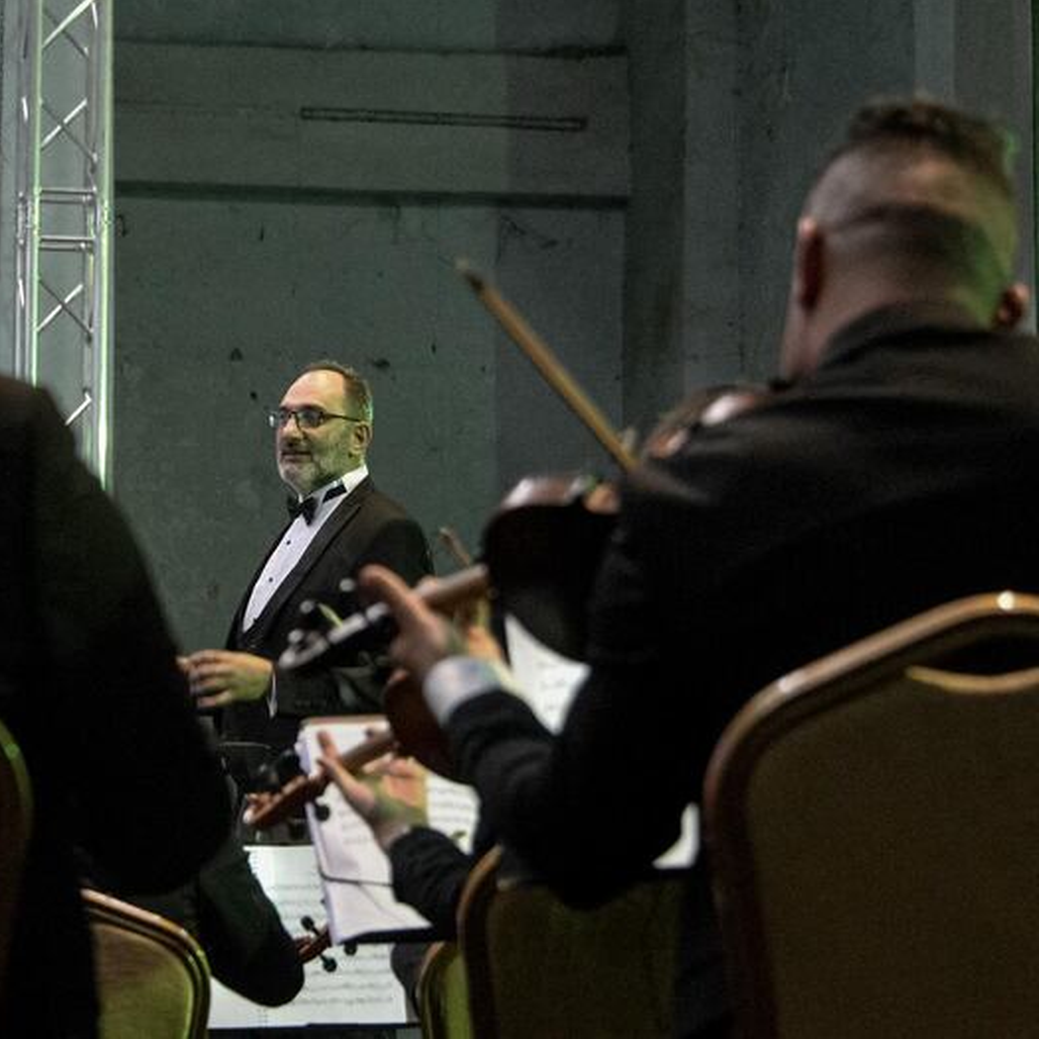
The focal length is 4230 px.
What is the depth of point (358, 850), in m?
3.899
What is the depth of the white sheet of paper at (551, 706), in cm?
343.3
